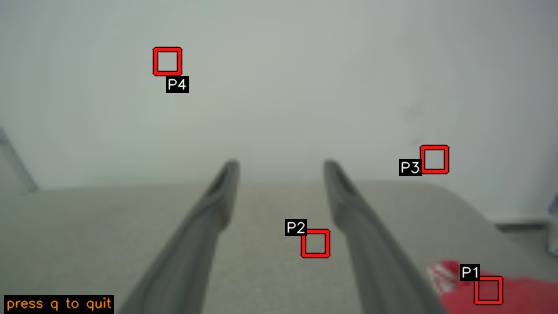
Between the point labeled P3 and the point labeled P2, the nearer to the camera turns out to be the point labeled P2.
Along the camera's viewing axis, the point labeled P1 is 20.6 centimeters out.
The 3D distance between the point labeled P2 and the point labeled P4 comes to 57.8 centimeters.
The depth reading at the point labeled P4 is 56.6 centimeters.
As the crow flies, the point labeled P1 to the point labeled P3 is 49.8 centimeters.
